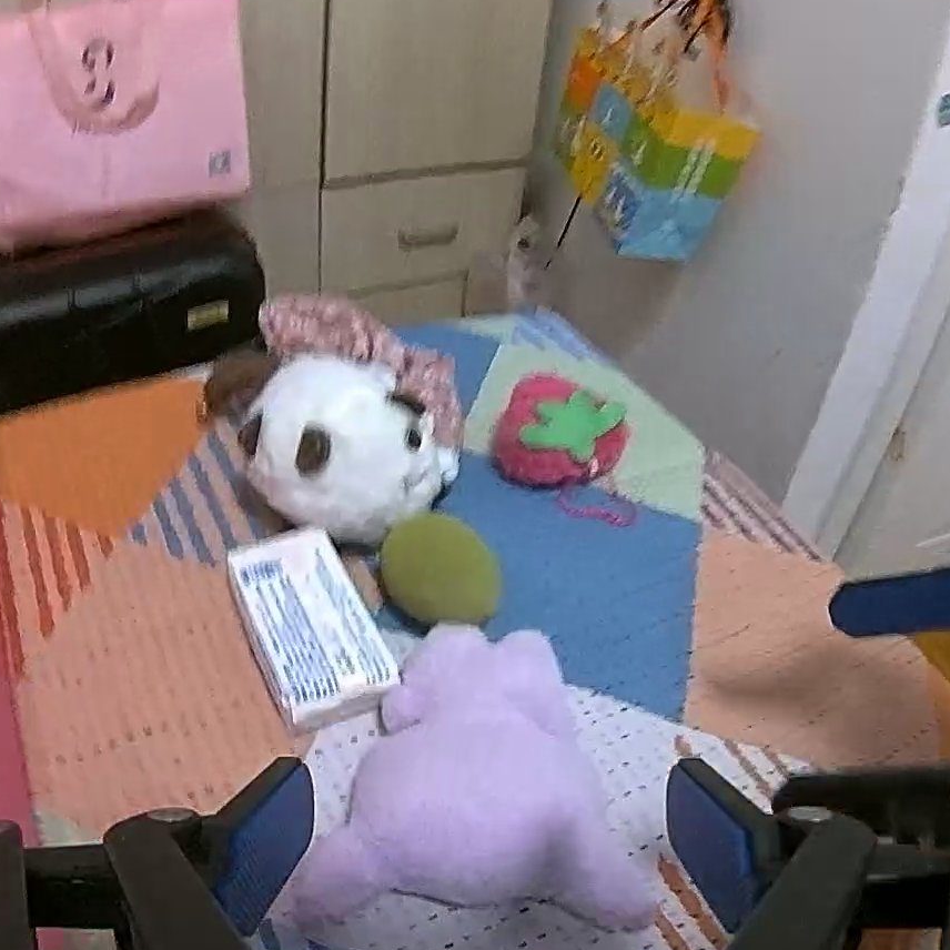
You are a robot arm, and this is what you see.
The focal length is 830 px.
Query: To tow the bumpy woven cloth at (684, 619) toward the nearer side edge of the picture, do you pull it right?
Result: Yes
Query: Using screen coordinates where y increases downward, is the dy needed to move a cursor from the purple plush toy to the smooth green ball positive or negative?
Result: Negative
